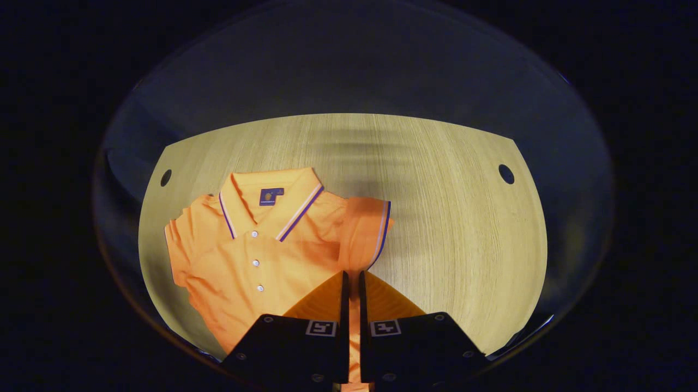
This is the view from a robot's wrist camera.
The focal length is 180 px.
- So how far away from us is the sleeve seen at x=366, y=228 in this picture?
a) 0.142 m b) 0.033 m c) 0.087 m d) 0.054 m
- a) 0.142 m
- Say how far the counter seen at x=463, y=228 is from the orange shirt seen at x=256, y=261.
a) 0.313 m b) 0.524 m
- a) 0.313 m
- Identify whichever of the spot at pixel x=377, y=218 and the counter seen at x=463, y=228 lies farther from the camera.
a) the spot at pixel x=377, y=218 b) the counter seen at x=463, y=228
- b) the counter seen at x=463, y=228
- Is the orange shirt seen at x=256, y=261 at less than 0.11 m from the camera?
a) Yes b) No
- b) No
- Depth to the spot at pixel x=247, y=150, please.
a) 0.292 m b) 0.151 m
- a) 0.292 m
